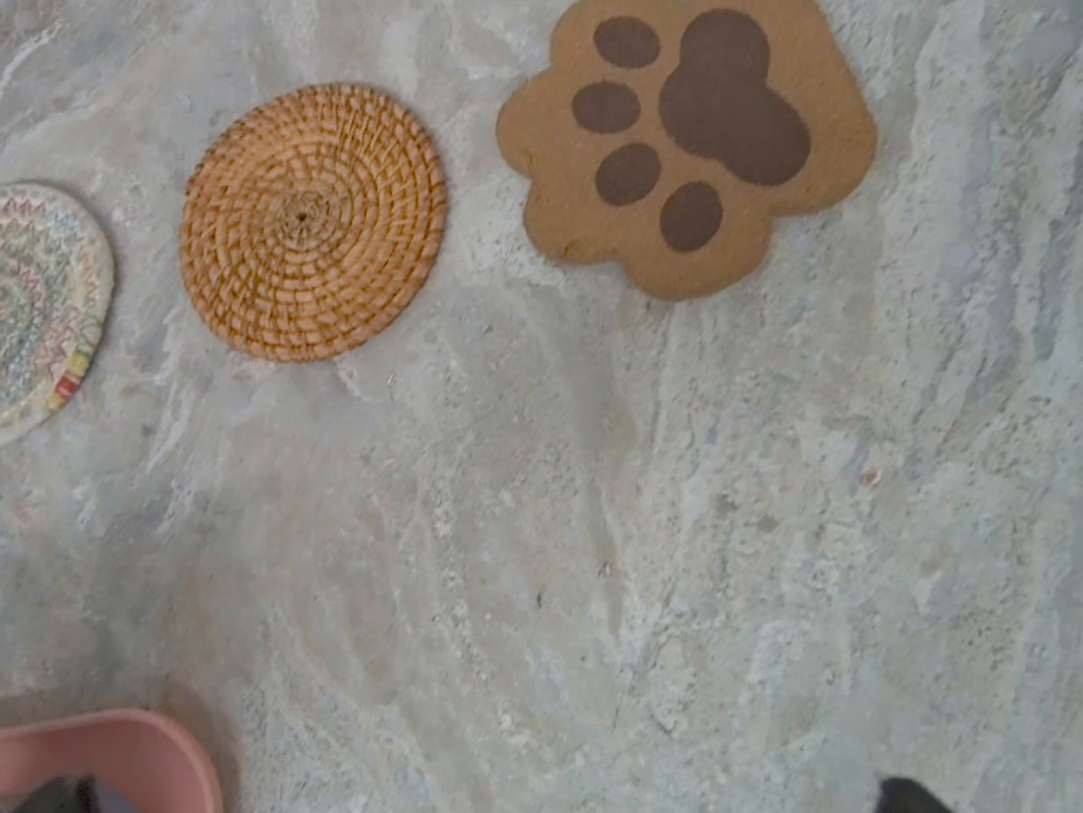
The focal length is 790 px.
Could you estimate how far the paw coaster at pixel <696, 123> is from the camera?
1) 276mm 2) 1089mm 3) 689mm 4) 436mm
1
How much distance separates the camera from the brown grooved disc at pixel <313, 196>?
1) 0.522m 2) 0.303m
2
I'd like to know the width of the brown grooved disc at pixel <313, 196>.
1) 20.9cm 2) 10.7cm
2
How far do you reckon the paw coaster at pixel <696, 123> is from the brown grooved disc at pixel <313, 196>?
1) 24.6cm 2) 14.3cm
2
